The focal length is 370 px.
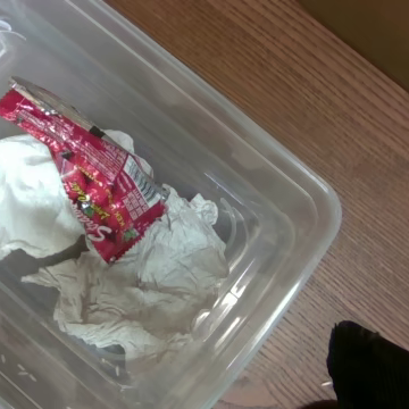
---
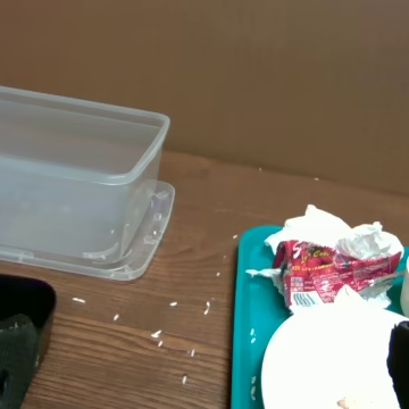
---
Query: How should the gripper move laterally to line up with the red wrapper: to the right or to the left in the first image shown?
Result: left
